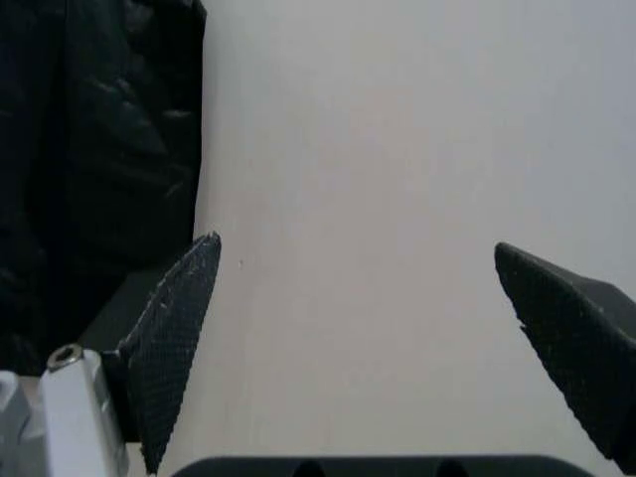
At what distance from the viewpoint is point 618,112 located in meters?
0.425

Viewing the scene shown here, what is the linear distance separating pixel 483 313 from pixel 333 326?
0.206 metres

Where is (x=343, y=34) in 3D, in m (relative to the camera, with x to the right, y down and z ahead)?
(0.035, -0.185, 0.386)

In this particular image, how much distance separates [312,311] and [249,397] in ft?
0.381

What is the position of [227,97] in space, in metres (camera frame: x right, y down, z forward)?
(-0.104, -0.126, 0.382)

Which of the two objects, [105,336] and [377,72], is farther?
[377,72]

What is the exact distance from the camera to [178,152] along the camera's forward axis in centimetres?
34.7

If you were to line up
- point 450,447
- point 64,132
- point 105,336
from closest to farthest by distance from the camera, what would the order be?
point 105,336 < point 64,132 < point 450,447

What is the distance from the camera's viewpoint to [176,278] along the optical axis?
0.089m

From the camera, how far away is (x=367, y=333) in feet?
1.383

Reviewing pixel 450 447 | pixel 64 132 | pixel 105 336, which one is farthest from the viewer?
pixel 450 447

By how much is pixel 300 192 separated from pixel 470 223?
0.225 m

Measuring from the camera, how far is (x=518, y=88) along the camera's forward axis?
0.411m

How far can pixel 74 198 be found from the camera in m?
0.346

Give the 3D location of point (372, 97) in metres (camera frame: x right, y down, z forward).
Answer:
(0.071, -0.131, 0.395)

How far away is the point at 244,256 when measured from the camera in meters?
0.398

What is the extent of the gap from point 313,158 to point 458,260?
216 millimetres

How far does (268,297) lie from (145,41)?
9.90 inches

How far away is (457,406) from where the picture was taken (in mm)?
443

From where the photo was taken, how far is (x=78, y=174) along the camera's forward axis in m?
0.342

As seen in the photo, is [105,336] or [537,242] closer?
[105,336]

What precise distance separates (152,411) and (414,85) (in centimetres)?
40.2

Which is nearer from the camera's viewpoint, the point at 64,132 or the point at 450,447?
the point at 64,132
